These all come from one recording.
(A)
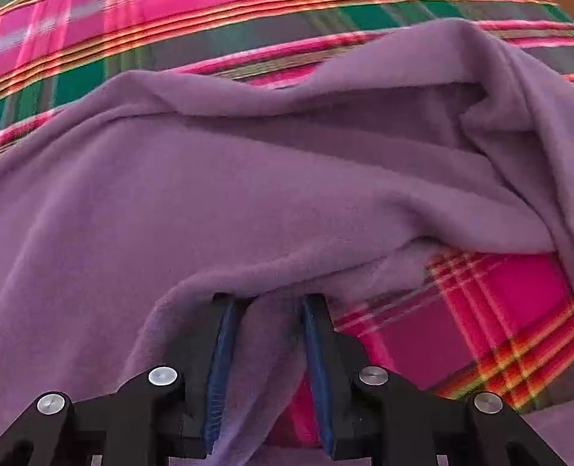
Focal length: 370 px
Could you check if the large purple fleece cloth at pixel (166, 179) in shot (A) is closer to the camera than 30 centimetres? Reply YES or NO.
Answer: YES
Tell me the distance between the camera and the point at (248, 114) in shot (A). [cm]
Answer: 15.8
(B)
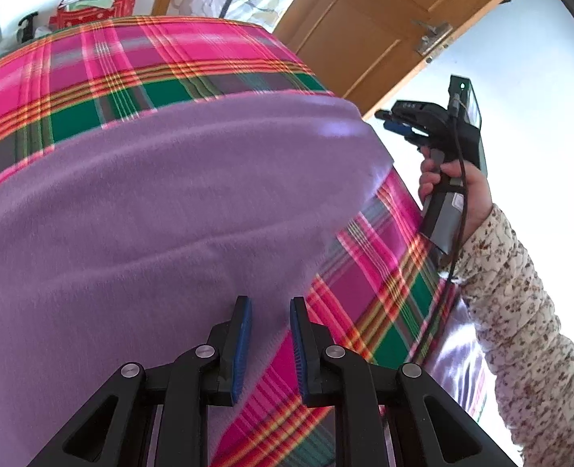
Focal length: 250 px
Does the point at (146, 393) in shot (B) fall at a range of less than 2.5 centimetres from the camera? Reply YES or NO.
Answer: NO
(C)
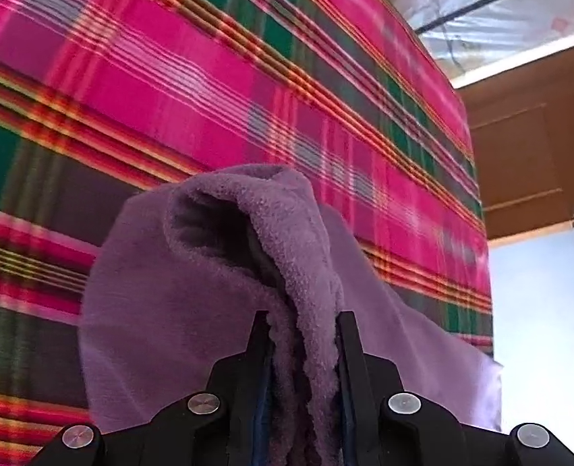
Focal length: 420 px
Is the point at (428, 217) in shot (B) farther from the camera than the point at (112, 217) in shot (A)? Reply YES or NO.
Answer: YES
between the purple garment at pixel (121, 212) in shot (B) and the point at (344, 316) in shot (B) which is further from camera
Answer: point at (344, 316) in shot (B)
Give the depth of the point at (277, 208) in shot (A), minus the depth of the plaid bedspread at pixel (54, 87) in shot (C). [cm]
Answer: -3.8
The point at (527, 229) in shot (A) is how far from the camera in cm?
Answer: 14.4
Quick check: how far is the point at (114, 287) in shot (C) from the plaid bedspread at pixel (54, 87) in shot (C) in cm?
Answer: 10.7
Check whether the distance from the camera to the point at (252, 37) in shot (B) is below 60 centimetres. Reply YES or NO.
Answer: YES
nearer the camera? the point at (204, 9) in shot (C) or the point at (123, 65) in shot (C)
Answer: point at (123, 65) in shot (C)
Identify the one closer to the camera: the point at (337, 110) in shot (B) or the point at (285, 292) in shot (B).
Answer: point at (285, 292) in shot (B)
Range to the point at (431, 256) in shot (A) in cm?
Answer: 14.7
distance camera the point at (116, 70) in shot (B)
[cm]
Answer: 14.1
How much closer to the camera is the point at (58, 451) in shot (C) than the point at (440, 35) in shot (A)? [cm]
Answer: 7.3
